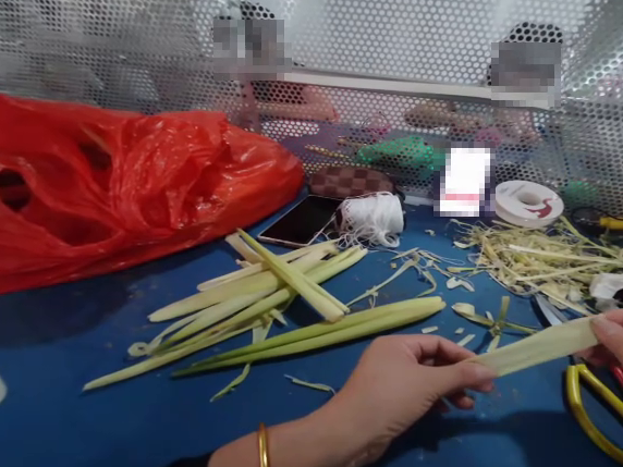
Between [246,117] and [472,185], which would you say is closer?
[472,185]

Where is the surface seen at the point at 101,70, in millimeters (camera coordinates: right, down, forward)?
(-348, -373, 668)

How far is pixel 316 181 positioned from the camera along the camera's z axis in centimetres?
60.3

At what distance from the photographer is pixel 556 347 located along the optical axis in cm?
21.8

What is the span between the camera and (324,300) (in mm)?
360

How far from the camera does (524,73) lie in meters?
0.41

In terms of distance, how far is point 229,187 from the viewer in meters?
0.47

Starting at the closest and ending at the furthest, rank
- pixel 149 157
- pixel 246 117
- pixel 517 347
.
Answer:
pixel 517 347, pixel 149 157, pixel 246 117

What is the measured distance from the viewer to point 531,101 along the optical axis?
0.43 m

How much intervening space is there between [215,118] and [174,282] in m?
0.27

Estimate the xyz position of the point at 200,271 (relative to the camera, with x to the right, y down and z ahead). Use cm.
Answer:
(-12.9, 6.0, 46.3)

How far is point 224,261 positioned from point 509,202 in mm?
428

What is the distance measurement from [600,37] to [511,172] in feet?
0.87

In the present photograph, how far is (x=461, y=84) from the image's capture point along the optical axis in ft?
1.50

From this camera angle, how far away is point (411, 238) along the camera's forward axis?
1.616 feet

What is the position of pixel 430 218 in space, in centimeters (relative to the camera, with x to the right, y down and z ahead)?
(20.2, -3.5, 54.9)

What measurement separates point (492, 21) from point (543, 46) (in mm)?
84

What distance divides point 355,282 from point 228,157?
0.885 feet

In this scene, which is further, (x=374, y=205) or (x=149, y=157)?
(x=374, y=205)

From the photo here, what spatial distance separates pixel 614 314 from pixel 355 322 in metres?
0.22

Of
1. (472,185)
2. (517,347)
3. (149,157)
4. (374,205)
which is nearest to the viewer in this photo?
(517,347)

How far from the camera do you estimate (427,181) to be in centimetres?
61.3
